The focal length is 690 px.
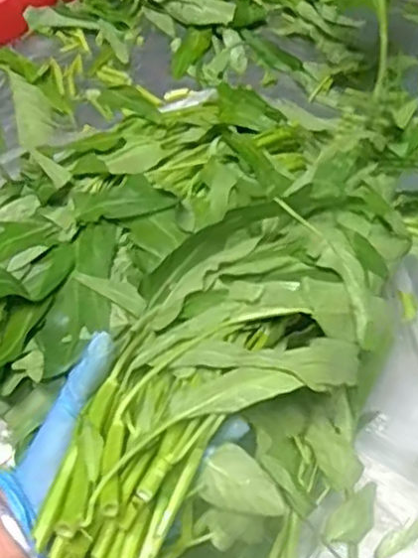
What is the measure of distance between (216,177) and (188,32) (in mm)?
331

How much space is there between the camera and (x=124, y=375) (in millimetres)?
416

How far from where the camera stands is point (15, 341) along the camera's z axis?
1.746ft

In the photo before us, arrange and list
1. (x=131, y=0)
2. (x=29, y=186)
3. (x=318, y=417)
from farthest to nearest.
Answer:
(x=131, y=0), (x=29, y=186), (x=318, y=417)

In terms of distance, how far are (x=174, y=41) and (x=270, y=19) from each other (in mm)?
116

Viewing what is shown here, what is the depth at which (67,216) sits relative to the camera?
576 mm

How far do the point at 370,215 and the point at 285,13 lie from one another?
0.367 metres

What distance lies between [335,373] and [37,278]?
0.262m

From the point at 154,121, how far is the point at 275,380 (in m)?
0.347

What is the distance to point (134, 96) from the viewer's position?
768 mm

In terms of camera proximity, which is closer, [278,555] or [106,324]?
[278,555]

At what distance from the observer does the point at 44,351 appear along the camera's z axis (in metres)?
0.521

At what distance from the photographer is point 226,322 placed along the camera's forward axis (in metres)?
0.433

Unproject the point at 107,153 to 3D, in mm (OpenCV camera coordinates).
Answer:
(-90, -111, 614)

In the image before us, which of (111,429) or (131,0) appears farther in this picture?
(131,0)

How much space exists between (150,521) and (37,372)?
18.9cm

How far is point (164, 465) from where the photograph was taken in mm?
363

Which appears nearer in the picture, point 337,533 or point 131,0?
point 337,533

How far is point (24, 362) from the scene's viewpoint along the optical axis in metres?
0.514

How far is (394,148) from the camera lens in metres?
0.686

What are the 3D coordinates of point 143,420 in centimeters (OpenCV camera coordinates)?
(-3.8, 8.2, 39.6)

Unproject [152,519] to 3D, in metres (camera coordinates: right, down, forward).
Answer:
(-0.030, 0.129, 0.365)

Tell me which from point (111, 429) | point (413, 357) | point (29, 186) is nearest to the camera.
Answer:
point (111, 429)
